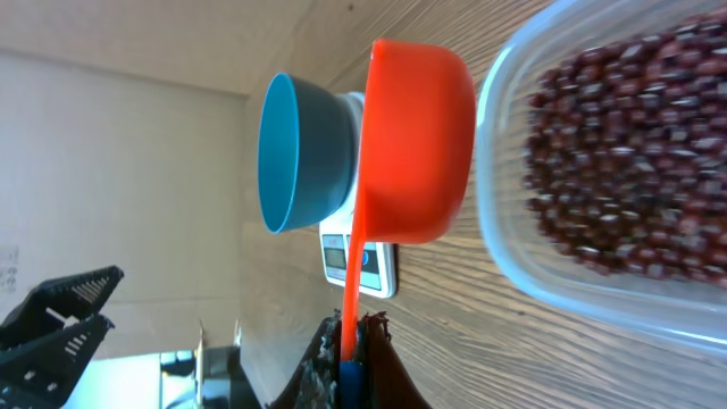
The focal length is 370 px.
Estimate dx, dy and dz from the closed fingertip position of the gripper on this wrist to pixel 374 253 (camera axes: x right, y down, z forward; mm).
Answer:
(14, 15, 268)

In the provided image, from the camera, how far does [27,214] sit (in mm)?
885

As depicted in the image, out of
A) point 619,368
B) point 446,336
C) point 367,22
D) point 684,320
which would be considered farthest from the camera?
point 367,22

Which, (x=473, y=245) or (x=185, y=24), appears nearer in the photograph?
(x=473, y=245)

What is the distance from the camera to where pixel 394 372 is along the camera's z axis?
0.214 ft

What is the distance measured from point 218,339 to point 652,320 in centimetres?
120.0

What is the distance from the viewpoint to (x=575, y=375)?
0.660 ft

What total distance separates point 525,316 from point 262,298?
729 mm

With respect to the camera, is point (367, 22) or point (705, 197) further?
point (367, 22)

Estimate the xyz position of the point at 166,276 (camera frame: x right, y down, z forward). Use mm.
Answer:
(-551, 209, 1041)

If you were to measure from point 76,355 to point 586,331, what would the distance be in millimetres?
400

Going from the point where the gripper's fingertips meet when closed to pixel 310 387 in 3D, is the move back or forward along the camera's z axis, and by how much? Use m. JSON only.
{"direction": "back", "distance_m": 0.034}

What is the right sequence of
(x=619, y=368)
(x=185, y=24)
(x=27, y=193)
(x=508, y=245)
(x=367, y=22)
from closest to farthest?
(x=508, y=245) → (x=619, y=368) → (x=367, y=22) → (x=185, y=24) → (x=27, y=193)

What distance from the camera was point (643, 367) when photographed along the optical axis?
17.3 cm

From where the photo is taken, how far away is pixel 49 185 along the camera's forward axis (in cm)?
89.8

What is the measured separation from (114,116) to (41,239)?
350 mm

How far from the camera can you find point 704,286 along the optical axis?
12.2 cm

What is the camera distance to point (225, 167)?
1.10m

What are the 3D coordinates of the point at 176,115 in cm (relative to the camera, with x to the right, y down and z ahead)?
(-50.6, -24.1, 101.0)

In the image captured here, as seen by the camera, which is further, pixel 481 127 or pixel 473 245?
pixel 473 245

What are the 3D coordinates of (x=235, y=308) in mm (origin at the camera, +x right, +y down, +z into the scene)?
(-387, 327, 1139)

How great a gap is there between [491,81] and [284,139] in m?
0.33

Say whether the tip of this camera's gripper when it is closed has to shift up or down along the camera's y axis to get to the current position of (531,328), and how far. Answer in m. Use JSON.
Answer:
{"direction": "down", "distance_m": 0.043}

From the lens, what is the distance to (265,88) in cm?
90.2

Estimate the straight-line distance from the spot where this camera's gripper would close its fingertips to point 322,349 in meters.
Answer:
0.02

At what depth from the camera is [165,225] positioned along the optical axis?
3.379ft
